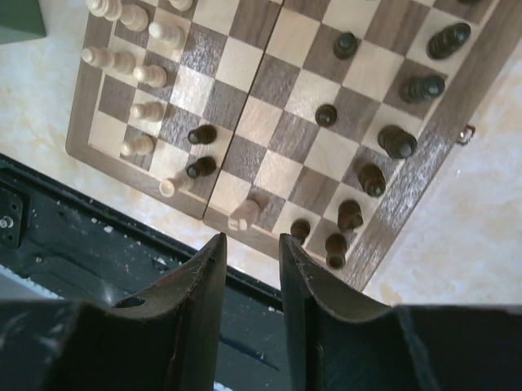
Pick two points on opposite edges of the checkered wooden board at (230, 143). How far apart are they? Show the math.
Physical size: about 31.0 cm
Edge pixels: (68, 143), (452, 143)
Size in the image = 452 - 68 = 384 px
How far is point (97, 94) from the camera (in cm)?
26.5
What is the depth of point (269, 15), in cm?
21.6
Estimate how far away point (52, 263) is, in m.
0.35
